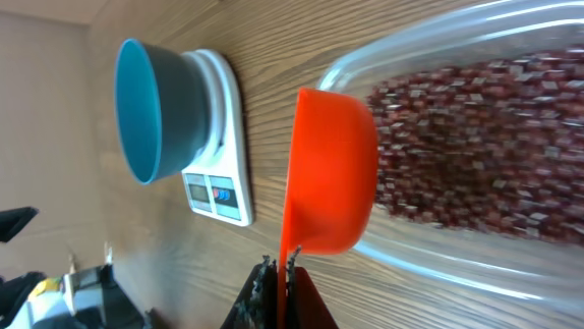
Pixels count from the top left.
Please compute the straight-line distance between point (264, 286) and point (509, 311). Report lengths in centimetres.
20 centimetres
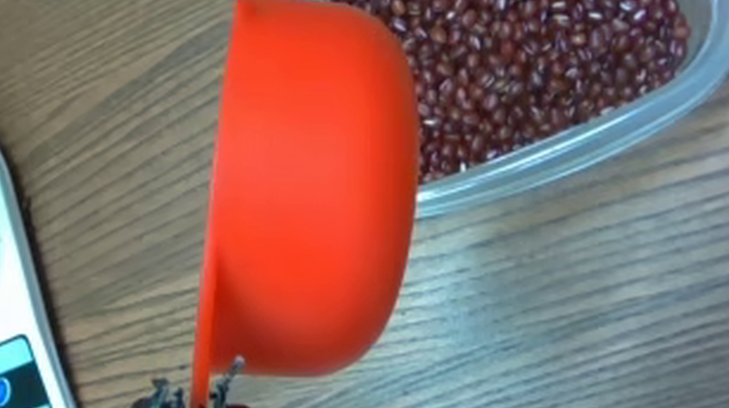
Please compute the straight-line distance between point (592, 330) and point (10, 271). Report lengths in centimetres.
28 centimetres
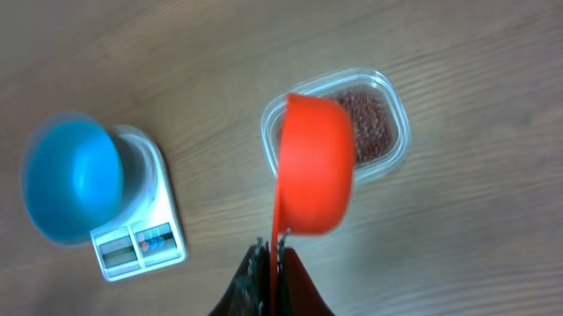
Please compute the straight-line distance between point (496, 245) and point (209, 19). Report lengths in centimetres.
50 centimetres
